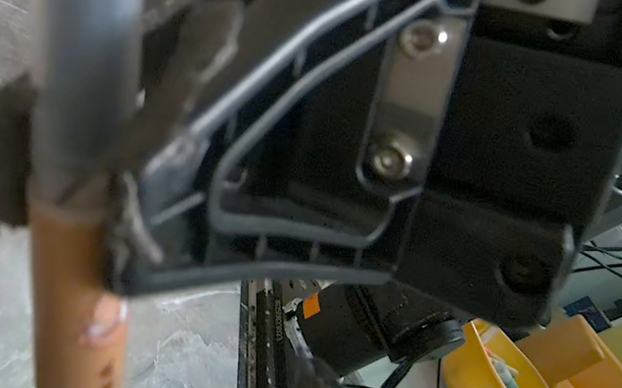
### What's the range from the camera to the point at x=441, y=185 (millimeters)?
117 mm.

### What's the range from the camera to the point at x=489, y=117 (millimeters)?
115 mm.

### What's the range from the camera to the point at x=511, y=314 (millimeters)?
119 mm.

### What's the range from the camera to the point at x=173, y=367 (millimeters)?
354 mm.

